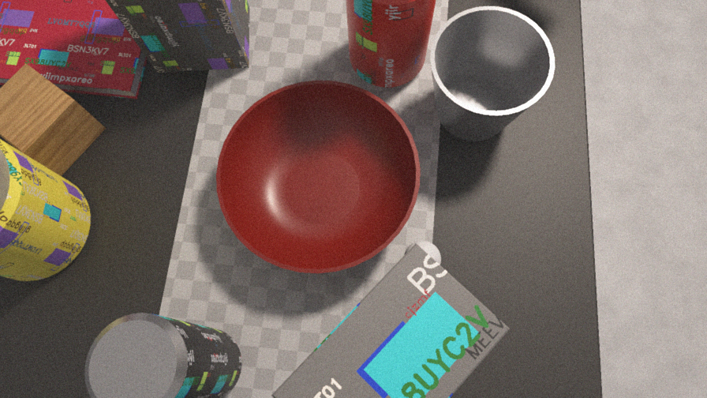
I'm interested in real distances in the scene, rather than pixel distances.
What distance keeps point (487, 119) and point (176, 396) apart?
26.5cm

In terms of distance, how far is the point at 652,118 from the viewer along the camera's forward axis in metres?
1.172

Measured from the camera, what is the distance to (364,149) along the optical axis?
44.3 cm

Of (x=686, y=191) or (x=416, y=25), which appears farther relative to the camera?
(x=686, y=191)

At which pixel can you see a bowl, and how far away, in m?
[318,176], 0.442 m

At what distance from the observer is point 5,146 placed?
1.169 ft

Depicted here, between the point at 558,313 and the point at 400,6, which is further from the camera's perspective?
the point at 558,313

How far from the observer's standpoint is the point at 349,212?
1.418ft

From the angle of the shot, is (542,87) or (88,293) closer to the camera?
(542,87)

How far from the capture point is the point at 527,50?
41.0cm

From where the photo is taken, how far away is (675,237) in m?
1.096

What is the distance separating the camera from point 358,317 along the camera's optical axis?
254mm

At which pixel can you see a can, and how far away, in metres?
(161, 360), 0.278 metres

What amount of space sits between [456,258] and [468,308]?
0.172 metres

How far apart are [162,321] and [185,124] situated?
223 millimetres

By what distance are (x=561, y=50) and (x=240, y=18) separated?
27.5 cm

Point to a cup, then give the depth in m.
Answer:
[488,70], 0.454 m

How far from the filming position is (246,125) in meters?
0.421

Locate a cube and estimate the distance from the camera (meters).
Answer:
(45, 121), 0.409 meters

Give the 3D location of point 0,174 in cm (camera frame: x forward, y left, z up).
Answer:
(33.5, 21.6, 1.5)

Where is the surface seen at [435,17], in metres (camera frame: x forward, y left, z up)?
(0.486, -0.073, 0.161)
